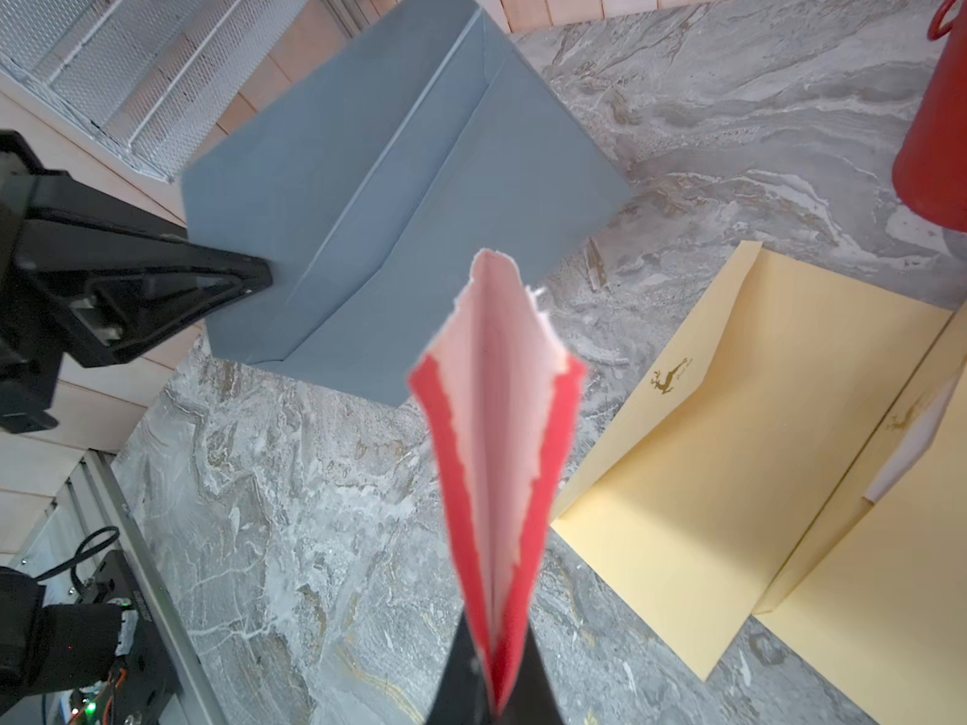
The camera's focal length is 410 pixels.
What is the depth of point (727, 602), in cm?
21.2
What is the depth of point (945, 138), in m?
0.21
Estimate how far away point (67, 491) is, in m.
0.57
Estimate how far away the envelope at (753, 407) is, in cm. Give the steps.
True size: about 22.3 cm
Edge pixels: (623, 598), (844, 276)
Size in pixels = sqrt((844 - 623)^2 + (598 - 276)^2) = 391 px
Distance from the camera = focal length * true size / size in pixels = 410 * 22.3 / 391 = 23.4 cm
